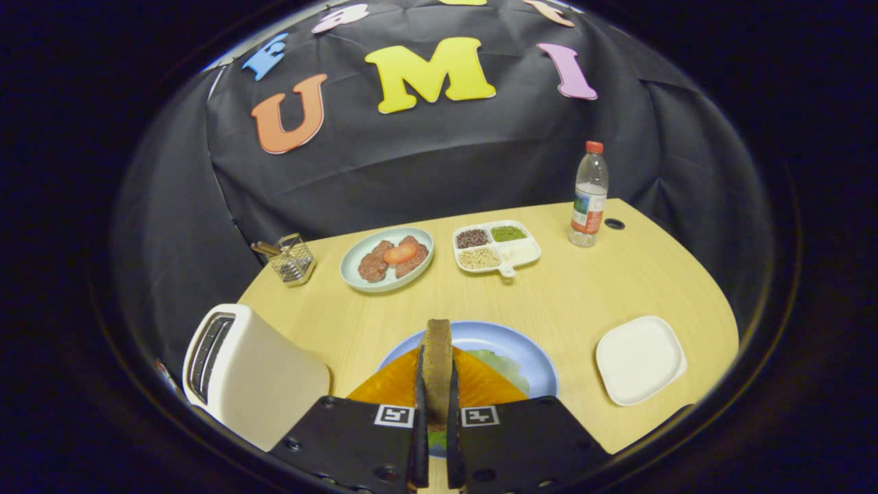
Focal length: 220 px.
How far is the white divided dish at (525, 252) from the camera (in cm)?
43.5
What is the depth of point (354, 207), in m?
0.684
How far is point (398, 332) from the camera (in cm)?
30.4
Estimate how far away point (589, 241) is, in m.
0.377
